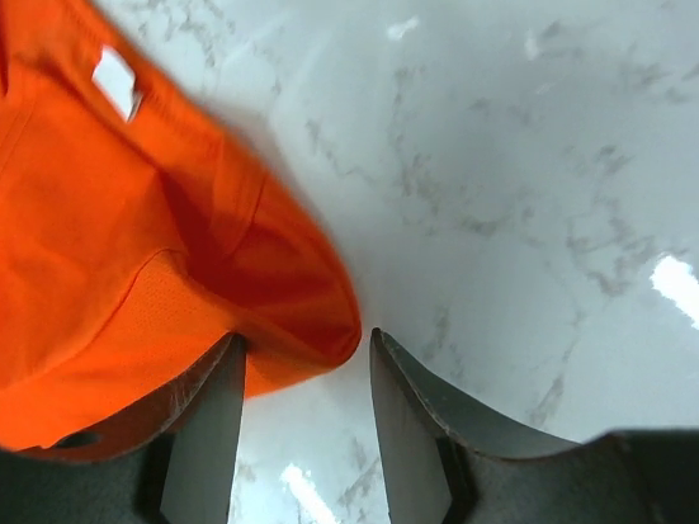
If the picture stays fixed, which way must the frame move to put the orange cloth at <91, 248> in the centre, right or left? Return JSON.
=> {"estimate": "left"}
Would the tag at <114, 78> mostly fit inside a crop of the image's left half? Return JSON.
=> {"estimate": "yes"}
